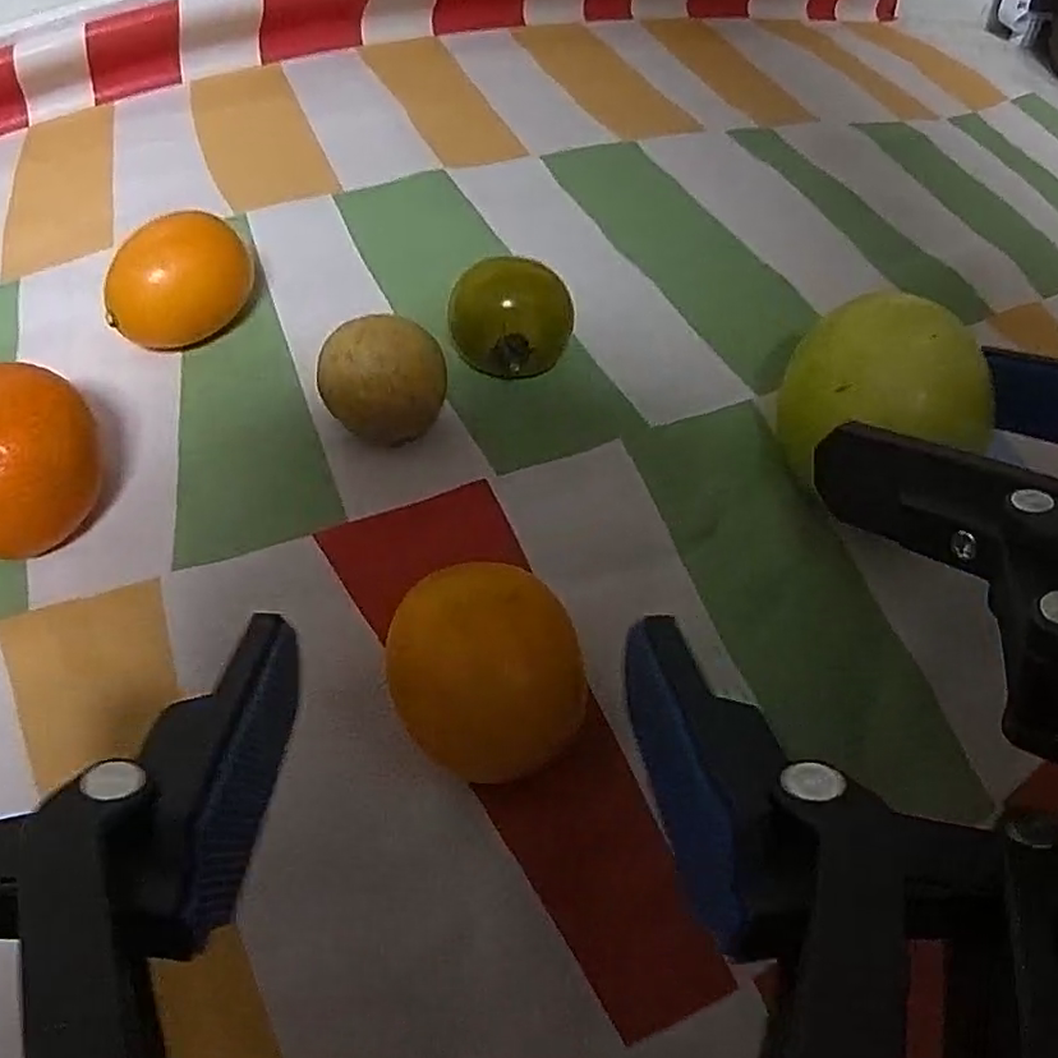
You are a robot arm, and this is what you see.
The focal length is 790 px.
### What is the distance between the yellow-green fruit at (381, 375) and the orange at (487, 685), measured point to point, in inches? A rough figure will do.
It comes to 3in.

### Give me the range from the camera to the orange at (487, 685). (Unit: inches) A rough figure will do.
About 4in from the camera.

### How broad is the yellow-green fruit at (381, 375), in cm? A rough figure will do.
Roughly 3cm.

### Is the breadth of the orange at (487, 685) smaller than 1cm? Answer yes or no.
No.

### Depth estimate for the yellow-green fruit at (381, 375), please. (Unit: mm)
156mm, roughly.

